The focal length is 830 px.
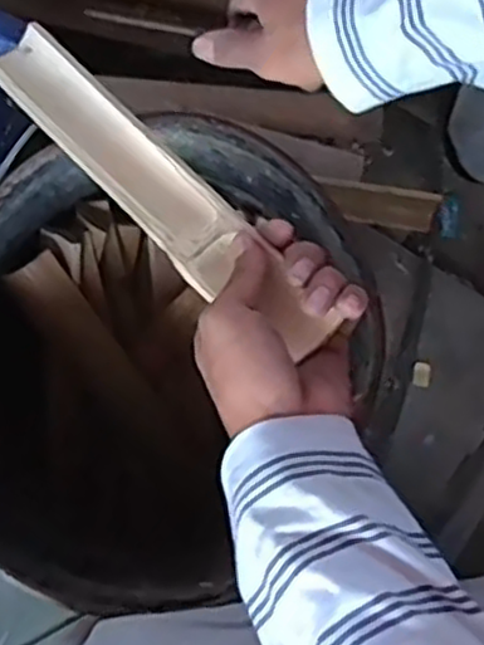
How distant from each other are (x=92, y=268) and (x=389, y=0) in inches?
13.06

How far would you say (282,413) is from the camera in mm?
406

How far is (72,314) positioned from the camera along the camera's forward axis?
64.3cm

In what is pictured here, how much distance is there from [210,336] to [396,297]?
0.510m

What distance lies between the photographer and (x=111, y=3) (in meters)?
0.764

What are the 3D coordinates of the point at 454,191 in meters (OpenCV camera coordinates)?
(0.231, -0.145, 0.912)

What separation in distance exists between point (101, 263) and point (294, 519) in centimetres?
32.2

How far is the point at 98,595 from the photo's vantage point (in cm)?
50.8

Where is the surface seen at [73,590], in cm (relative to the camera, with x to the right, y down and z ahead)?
(-10.0, 15.5, 50.5)

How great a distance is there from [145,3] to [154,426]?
1.296ft

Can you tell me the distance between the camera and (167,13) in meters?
0.762

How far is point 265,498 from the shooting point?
0.388 meters

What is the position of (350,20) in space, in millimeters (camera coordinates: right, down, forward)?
(54, -150, 401)

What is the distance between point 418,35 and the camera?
38.9 cm

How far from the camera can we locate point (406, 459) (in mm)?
880

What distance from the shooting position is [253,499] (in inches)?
15.50

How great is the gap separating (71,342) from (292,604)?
0.330 m
